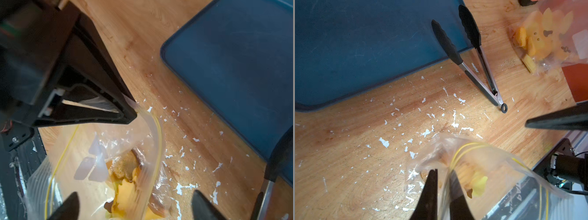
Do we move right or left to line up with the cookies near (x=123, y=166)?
My answer: left.

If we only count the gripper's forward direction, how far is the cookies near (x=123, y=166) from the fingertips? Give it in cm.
About 14.1cm along the axis.

